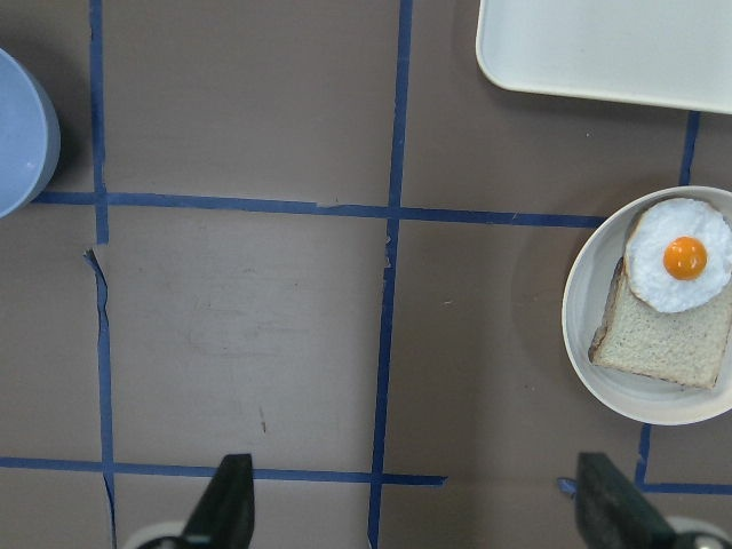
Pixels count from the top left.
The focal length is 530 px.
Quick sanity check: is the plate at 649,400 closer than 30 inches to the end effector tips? yes
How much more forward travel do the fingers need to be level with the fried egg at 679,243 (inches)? 10.4 inches
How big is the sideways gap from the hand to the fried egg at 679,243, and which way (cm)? 22.9 centimetres right
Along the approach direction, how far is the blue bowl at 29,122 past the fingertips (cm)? 26.8 centimetres
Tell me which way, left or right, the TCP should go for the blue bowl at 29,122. left
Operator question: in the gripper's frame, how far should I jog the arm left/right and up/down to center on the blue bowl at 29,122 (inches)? 11.0 inches left, 5.8 inches up
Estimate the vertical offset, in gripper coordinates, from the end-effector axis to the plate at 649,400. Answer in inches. 3.2 inches down
